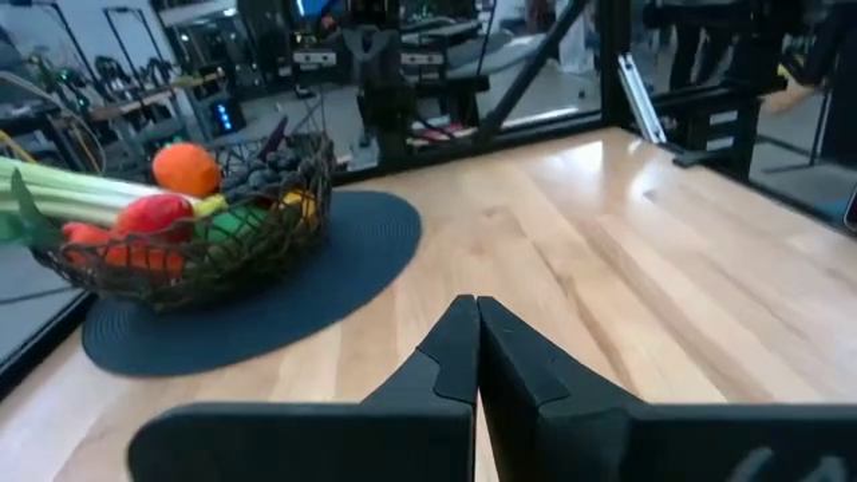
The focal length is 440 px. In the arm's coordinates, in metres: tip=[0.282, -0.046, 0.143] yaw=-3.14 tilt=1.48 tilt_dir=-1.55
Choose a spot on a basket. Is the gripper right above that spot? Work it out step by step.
Basket: pixel (202, 248)
Where the gripper would land: below the picture
Gap right in the picture ≈ -0.217 m
Gap up in the picture ≈ 0.234 m
Picture right, in the arm's axes = (cos(yaw), sin(yaw)) = (cos(-3.14), sin(-3.14)) = (-1.000, -0.002)
Picture up, in the arm's axes = (-sin(yaw), cos(yaw)) = (0.002, -1.000)
Move = gap right * picture right + gap up * picture up = -0.217 * (-1.000, -0.002) + 0.234 * (0.002, -1.000) = (0.217, -0.234) m
Target = tip + move = (0.282, -0.046) + (0.217, -0.234) = (0.499, -0.280) m
Distance to move = sqrt(0.217^2 + (-0.234)^2) = 0.319 m
Lined up (within 0.02 m)? 0.319 >= 0.02, so no
